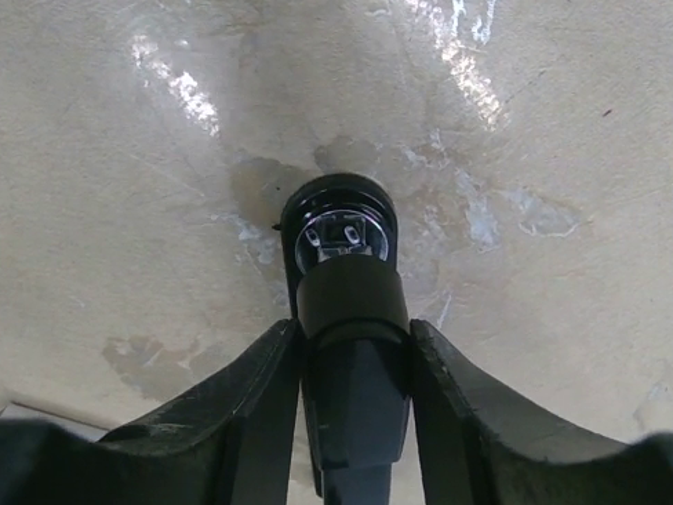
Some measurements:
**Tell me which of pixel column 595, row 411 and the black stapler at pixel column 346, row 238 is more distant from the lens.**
pixel column 595, row 411

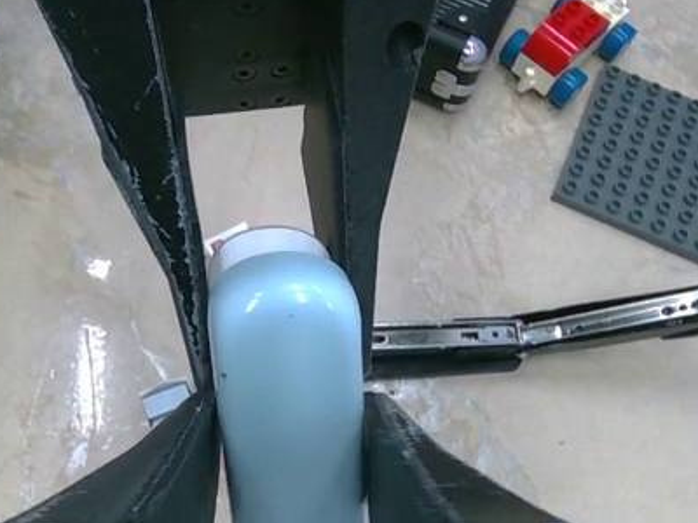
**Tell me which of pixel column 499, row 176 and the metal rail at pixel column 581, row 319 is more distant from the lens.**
pixel column 499, row 176

